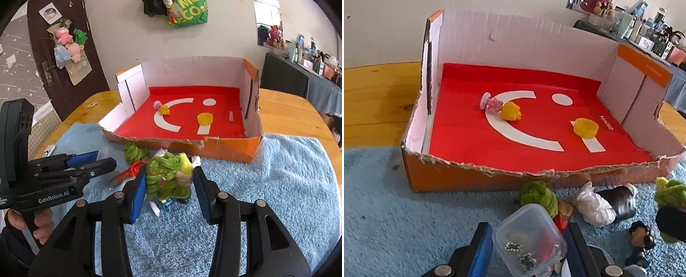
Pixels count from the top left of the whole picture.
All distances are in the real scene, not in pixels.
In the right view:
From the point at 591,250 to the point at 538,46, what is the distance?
297mm

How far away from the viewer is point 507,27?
29.3cm

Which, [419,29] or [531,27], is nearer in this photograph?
[531,27]

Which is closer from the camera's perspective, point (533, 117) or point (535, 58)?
point (533, 117)

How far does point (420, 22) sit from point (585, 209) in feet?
4.081

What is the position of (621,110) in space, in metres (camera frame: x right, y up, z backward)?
(0.163, 0.048, -0.322)

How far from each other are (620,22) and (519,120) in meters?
1.183

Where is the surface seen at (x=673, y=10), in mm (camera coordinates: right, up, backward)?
(1179, 1066, -1218)

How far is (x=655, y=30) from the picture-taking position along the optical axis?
3.732 feet

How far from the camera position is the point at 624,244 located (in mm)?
159

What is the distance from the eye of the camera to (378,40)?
100.1cm

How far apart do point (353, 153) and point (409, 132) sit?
9.1cm

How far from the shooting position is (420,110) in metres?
0.197

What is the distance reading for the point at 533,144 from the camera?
0.770 ft

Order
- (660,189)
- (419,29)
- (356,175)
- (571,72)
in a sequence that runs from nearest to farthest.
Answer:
1. (660,189)
2. (356,175)
3. (571,72)
4. (419,29)

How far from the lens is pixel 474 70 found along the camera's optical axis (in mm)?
317

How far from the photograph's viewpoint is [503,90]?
32.1cm
